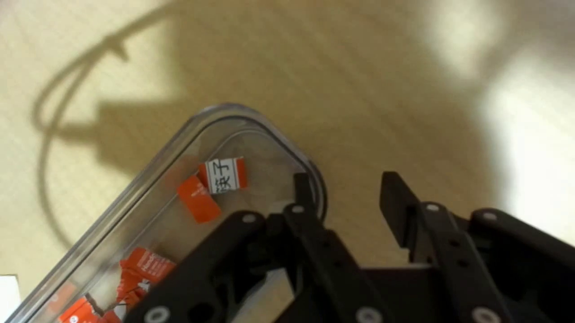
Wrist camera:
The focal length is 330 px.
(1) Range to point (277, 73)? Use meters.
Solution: 0.206 m
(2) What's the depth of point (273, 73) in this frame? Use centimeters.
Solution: 20.6 cm
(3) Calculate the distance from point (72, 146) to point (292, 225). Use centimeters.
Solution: 18.2 cm
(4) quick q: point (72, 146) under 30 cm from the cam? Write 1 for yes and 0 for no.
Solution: 1
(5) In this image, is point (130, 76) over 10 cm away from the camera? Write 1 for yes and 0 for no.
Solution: 1
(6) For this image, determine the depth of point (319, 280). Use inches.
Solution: 3.3 in
